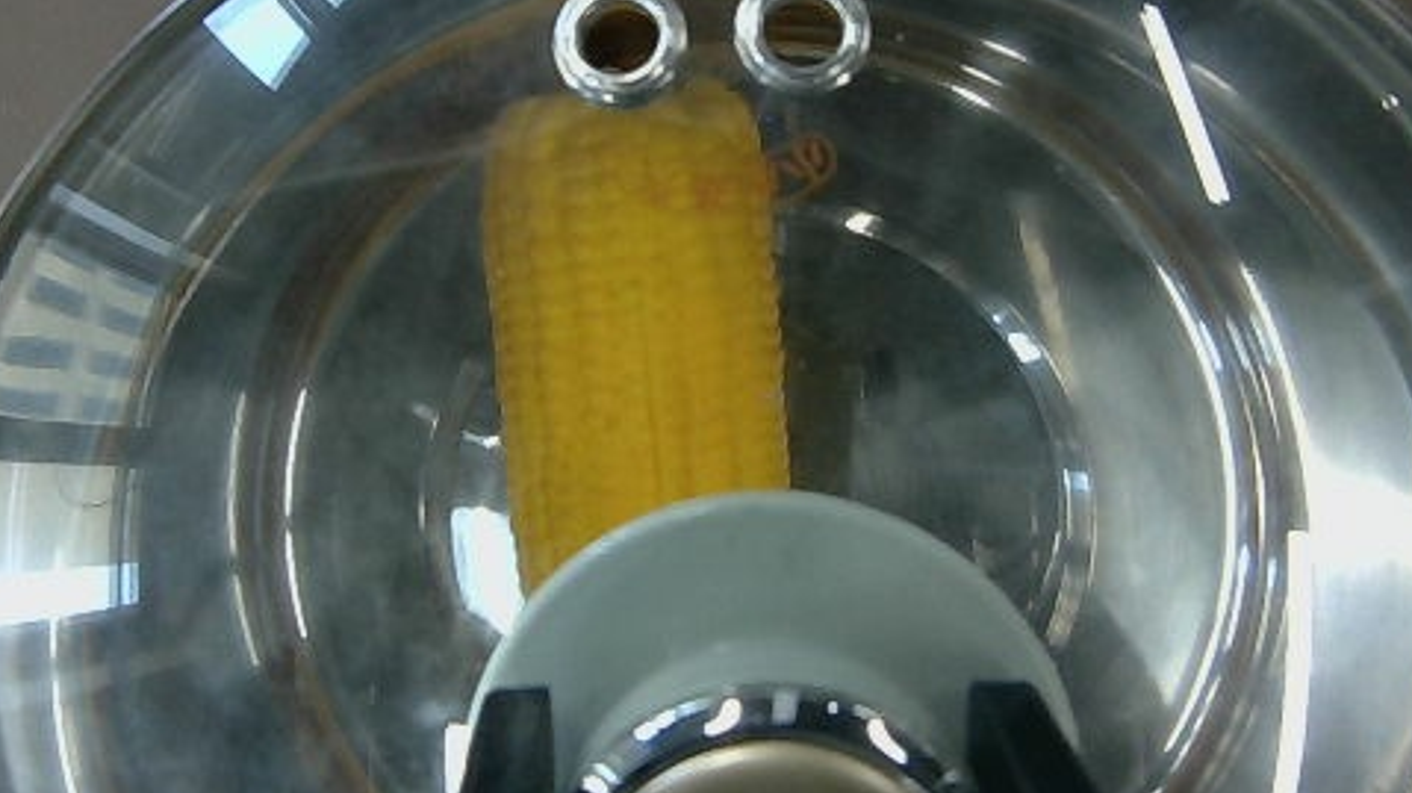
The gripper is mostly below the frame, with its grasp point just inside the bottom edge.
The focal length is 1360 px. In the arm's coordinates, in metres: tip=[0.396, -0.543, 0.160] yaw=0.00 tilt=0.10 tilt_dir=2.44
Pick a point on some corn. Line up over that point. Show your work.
Corn: at (626, 213)
Where the gripper would land: (758, 759)
Error right in the image ~ -0.021 m
Error up in the image ~ 0.065 m
Image right, in the arm's axes = (cos(yaw), sin(yaw)) = (cos(0.00), sin(0.00)) = (1.000, 0.000)
Image up, in the arm's axes = (-sin(yaw), cos(yaw)) = (0.000, 1.000)
Move = error right * image right + error up * image up = -0.021 * (1.000, 0.000) + 0.065 * (0.000, 1.000) = (-0.021, 0.065) m
New position = tip + move = (0.396, -0.543) + (-0.021, 0.065) = (0.375, -0.478) m
Length of the move = sqrt((-0.021)**2 + 0.065**2) = 0.068 m
Already lined up (within 0.02 m)? 0.068 >= 0.02, so no
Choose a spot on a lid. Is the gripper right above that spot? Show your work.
Lid: at (1183, 302)
Where the gripper would land: (758, 759)
Error right in the image ~ 0.075 m
Error up in the image ~ 0.047 m
Image right, in the arm's axes = (cos(yaw), sin(yaw)) = (cos(0.00), sin(0.00)) = (1.000, 0.000)
Image up, in the arm's axes = (-sin(yaw), cos(yaw)) = (0.000, 1.000)
Move = error right * image right + error up * image up = 0.075 * (1.000, 0.000) + 0.047 * (0.000, 1.000) = (0.075, 0.047) m
New position = tip + move = (0.396, -0.543) + (0.075, 0.047) = (0.471, -0.496) m
Length of the move = sqrt(0.075**2 + 0.047**2) = 0.089 m
Lined up (within 0.02 m)? 0.089 >= 0.02, so no
